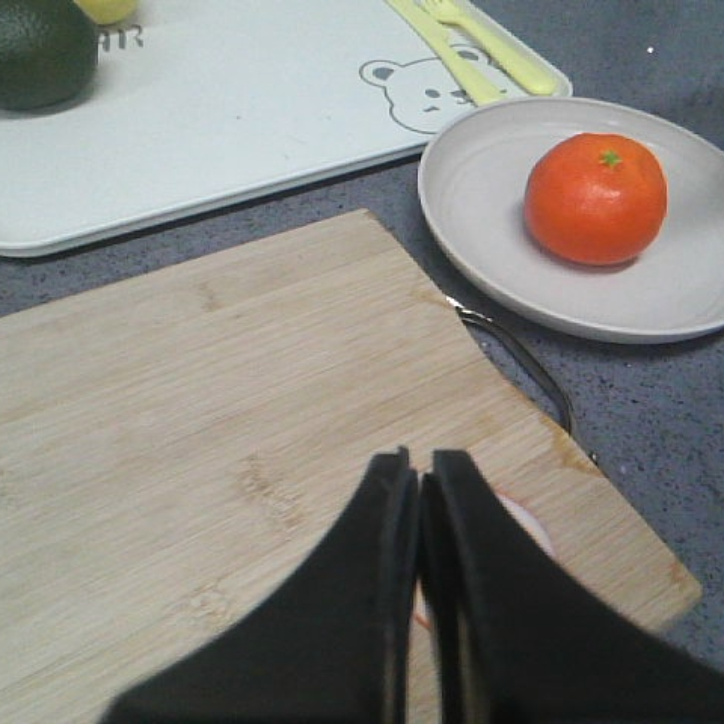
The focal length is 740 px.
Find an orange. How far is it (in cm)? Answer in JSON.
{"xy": [596, 187], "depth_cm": 36.2}
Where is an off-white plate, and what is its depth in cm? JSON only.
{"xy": [714, 263], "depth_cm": 41.1}
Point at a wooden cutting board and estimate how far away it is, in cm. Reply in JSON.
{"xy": [154, 438], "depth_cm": 28.1}
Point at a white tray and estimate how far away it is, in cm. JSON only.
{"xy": [228, 101], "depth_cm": 45.9}
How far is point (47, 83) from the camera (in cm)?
40.8
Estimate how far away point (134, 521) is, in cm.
25.8
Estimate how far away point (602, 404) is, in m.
0.334
